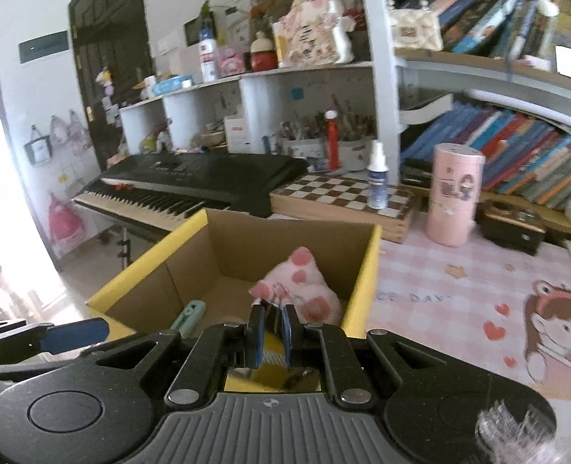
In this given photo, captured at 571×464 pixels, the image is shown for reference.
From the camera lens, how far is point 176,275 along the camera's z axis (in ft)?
1.140

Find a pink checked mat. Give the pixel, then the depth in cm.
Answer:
[456, 278], 37.6 cm

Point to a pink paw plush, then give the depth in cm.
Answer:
(303, 278), 31.3 cm

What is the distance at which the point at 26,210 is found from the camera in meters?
1.634

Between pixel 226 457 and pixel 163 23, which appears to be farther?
pixel 163 23

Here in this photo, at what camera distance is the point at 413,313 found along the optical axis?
33.6 centimetres

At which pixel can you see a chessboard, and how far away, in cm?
(342, 193), 56.4 cm

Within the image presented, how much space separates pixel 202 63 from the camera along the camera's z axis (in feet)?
2.606

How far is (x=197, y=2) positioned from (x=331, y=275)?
121.2cm

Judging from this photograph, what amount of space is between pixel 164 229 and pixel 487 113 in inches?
29.03

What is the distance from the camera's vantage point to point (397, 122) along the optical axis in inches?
20.52

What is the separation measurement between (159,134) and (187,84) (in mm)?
313

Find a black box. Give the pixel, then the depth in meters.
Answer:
(511, 224), 0.398 meters

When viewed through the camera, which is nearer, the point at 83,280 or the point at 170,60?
the point at 170,60

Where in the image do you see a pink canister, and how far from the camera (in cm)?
[454, 193], 40.3 cm

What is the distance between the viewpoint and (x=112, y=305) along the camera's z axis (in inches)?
10.05

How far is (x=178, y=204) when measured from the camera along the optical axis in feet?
2.251

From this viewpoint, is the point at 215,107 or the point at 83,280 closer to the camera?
the point at 215,107

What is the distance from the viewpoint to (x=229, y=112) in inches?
43.15

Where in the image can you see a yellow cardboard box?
(362, 278)

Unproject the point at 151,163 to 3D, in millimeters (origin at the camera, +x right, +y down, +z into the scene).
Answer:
(-487, -256, 972)

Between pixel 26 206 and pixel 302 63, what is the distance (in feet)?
7.573

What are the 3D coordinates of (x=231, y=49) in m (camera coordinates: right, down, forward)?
(-0.148, -0.525, 0.715)
